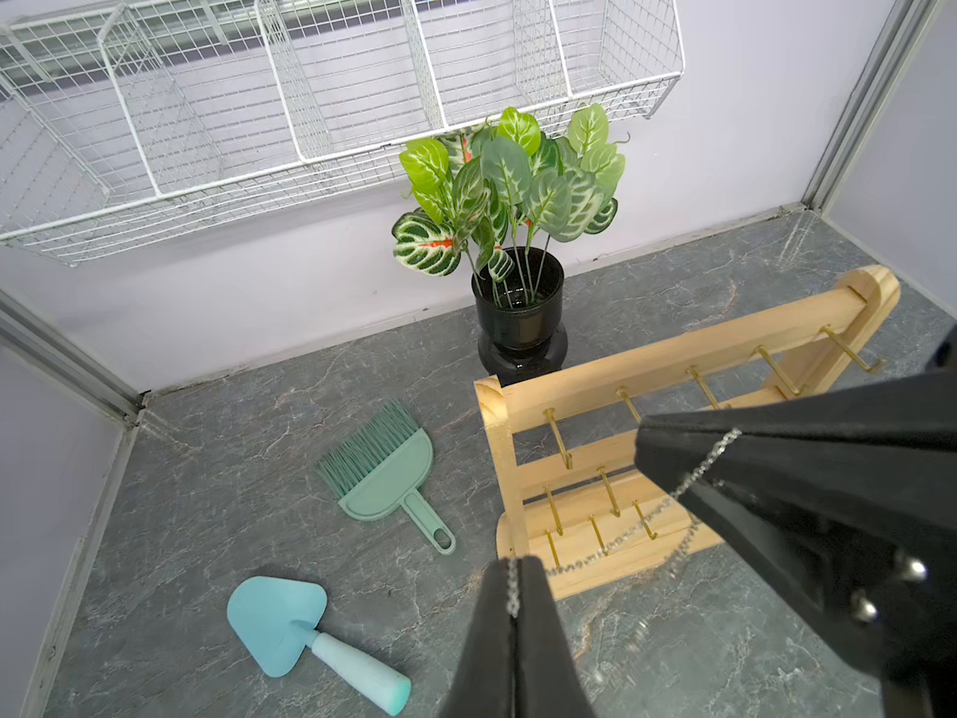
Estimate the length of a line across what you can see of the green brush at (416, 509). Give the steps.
True span ~ 18.5 cm
Edges: (354, 434), (451, 552)
Apparent span = sqrt((451 - 354)**2 + (552 - 434)**2) = 153 px
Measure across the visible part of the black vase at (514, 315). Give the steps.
True span ~ 8.1 cm
Edges: (479, 319), (561, 311)
Apparent span = sqrt((561 - 479)**2 + (319 - 311)**2) = 82 px
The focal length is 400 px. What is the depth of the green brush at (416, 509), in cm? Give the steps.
Distance = focal length * true span / apparent span = 400 * 18.5 / 153 = 48.4 cm
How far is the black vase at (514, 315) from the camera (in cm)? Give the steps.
Distance = focal length * true span / apparent span = 400 * 8.1 / 82 = 39.5 cm
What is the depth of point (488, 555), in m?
0.418
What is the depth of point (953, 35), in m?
0.522
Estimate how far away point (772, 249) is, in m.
0.654
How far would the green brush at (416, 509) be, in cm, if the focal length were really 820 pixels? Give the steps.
Distance = focal length * true span / apparent span = 820 * 18.5 / 153 = 99.2 cm
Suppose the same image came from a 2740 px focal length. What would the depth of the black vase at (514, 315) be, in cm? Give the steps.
Distance = focal length * true span / apparent span = 2740 * 8.1 / 82 = 270.7 cm
